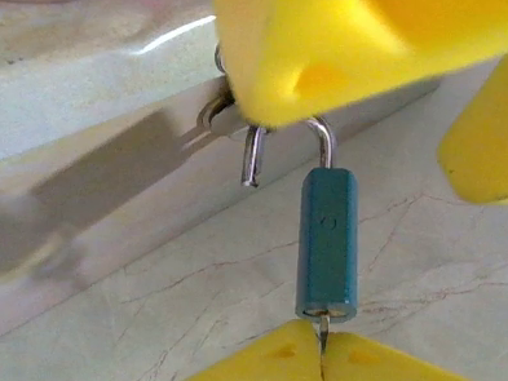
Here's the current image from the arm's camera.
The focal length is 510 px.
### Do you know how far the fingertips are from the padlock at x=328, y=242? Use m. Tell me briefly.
0.021 metres away.

